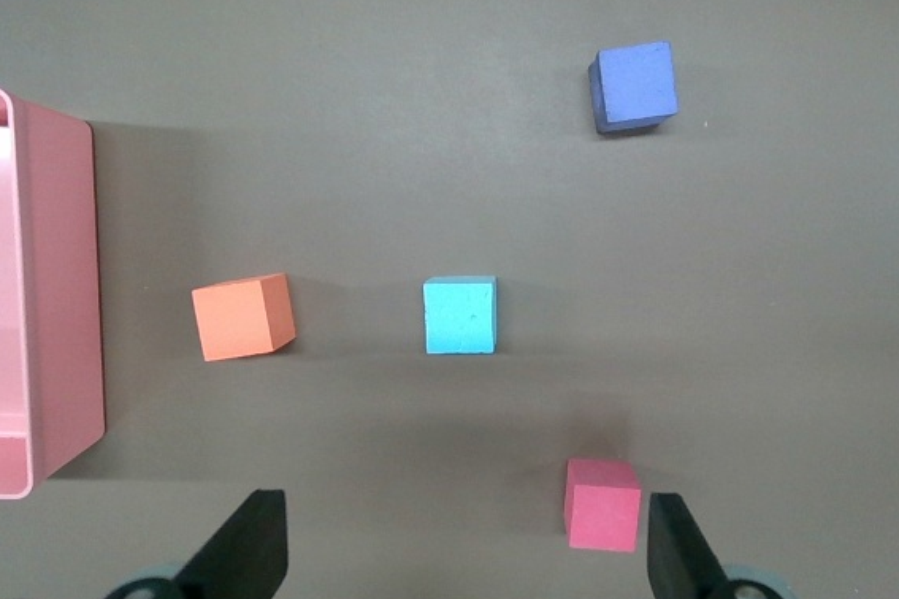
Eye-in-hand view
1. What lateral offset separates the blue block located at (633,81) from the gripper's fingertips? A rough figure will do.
right 11cm
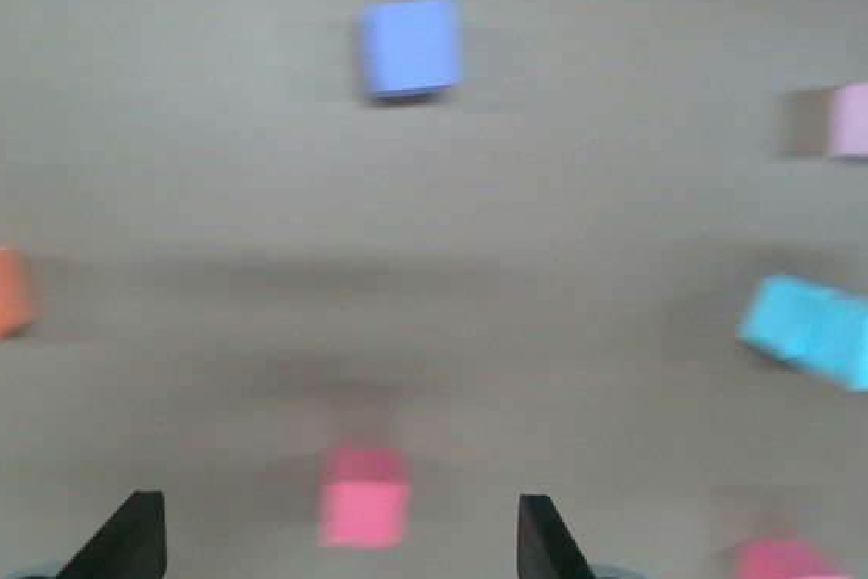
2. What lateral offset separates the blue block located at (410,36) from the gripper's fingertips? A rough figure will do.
right 3cm
